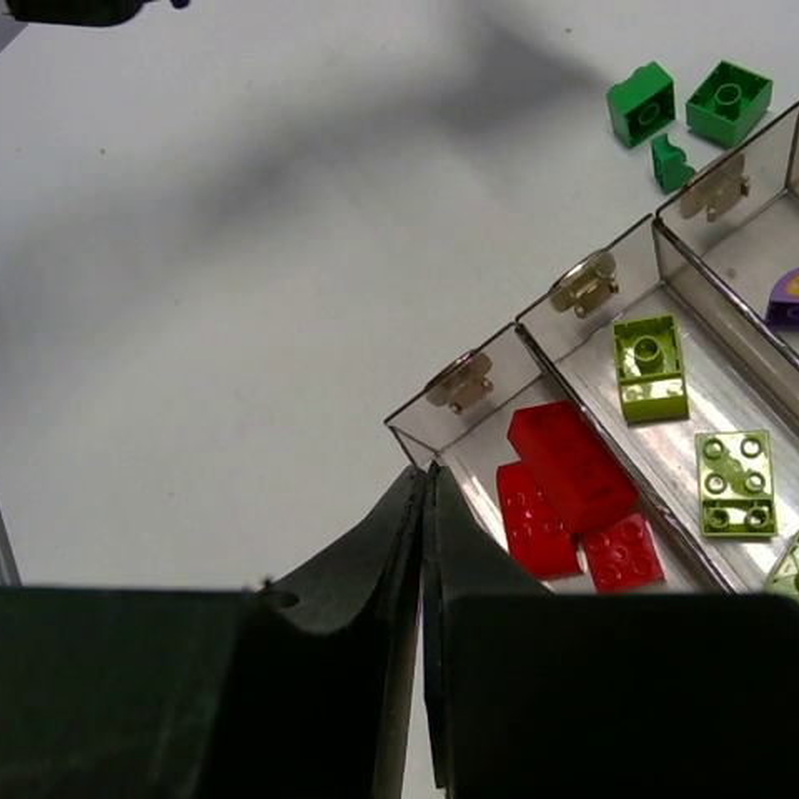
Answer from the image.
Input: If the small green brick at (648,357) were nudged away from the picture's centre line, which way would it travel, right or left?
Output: Right
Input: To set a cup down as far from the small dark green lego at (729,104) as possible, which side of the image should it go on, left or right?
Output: Left
